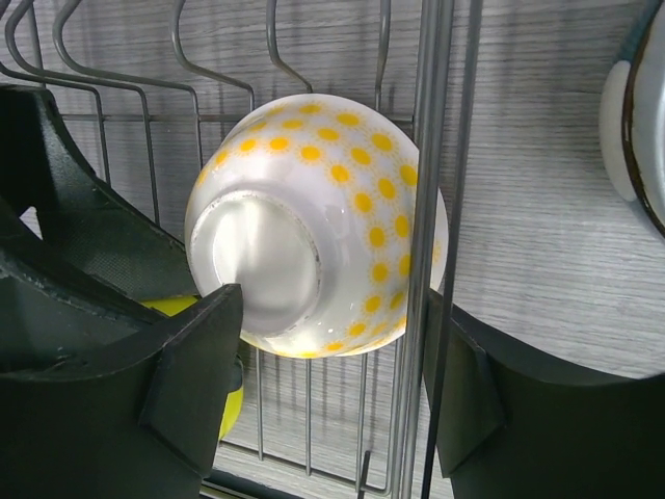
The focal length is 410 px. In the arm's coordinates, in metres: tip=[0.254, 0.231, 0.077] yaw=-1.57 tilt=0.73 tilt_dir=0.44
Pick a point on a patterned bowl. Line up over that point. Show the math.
Patterned bowl: pixel (298, 217)
Spot straight below the gripper: (326, 298)
Offset right in the picture ≈ -0.003 m
Offset up in the picture ≈ 0.032 m
Picture right, in the arm's axes = (cos(yaw), sin(yaw)) = (cos(-1.57), sin(-1.57)) = (0.001, -1.000)
Picture up, in the arm's axes = (-sin(yaw), cos(yaw)) = (1.000, 0.001)
Move = offset right * picture right + offset up * picture up = -0.003 * (0.001, -1.000) + 0.032 * (1.000, 0.001) = (0.032, 0.003) m
New position = tip + move = (0.254, 0.231) + (0.032, 0.003) = (0.286, 0.234) m
Distance to move = sqrt(0.032^2 + 0.003^2) = 0.032 m
Lined up before moving (within 0.02 m)? 0.032 >= 0.02, so no
